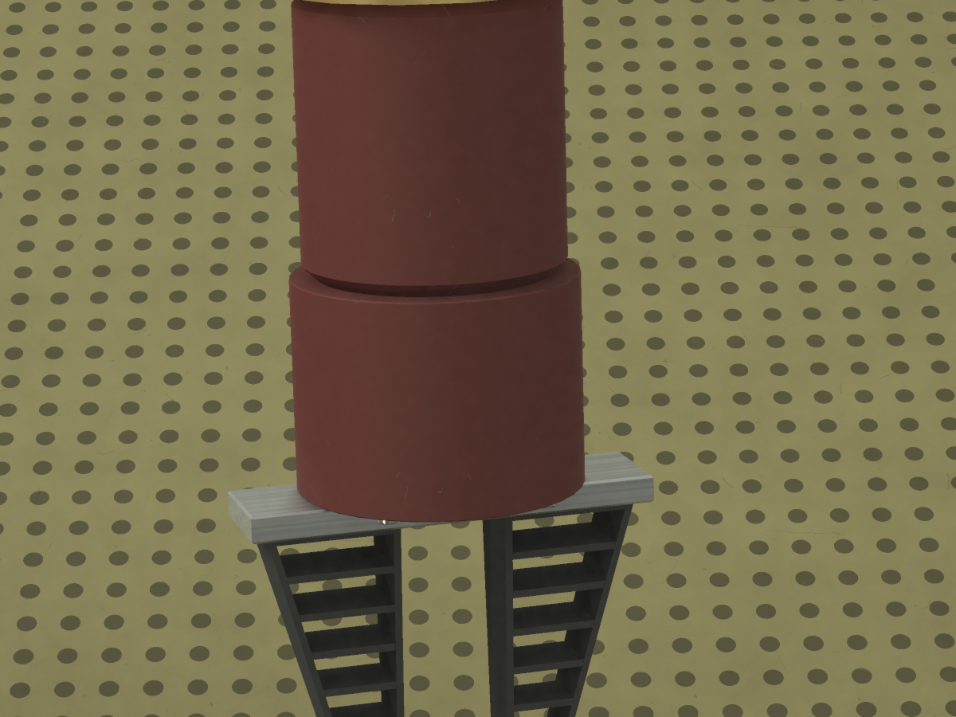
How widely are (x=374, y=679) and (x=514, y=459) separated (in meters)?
0.064

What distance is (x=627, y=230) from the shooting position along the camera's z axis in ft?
8.384

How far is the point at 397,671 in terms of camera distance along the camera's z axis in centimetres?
71.5

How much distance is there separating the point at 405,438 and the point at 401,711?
0.069 m

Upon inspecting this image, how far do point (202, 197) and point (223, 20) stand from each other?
22.2 centimetres

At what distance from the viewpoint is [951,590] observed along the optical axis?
90.06 inches

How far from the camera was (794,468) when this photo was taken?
2.372m

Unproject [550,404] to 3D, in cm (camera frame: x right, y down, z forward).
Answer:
(1.5, 0.9, 69.2)

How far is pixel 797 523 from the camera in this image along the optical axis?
2.333 metres

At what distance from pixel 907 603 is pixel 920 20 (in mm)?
646

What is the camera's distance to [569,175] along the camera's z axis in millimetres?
2602

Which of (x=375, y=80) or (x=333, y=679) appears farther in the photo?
(x=333, y=679)

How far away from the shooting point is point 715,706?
221.3 cm

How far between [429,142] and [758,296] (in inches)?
72.59

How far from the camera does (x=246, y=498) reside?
708 mm

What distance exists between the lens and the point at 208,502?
234.8 centimetres

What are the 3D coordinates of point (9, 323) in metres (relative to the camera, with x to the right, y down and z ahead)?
(-0.348, -0.026, 2.481)

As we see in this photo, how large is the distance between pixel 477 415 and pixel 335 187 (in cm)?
5.5

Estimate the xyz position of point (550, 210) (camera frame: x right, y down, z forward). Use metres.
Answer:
(0.015, -0.030, 0.688)
